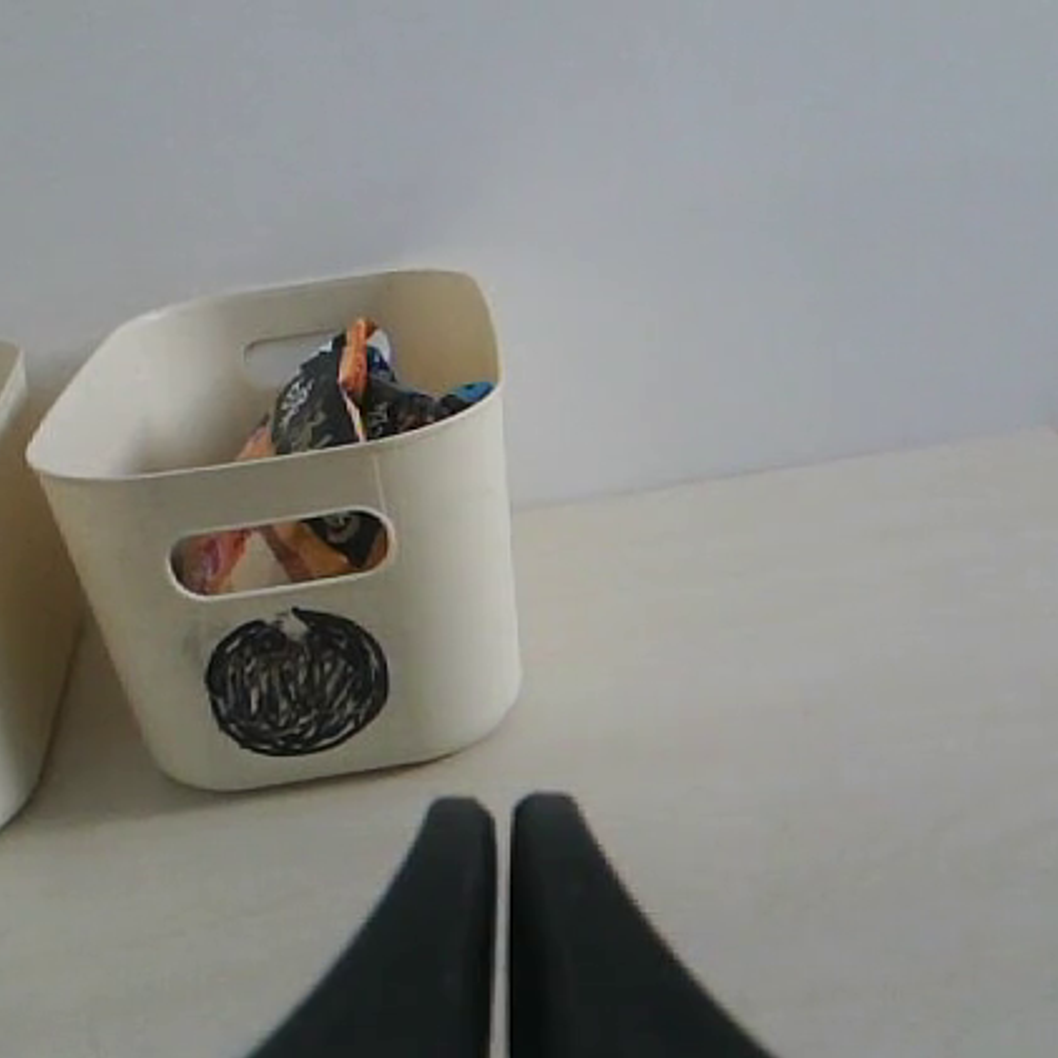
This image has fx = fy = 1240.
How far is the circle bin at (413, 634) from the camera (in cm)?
44.7
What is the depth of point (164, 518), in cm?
42.4
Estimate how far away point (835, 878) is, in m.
0.402
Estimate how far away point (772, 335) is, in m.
0.656
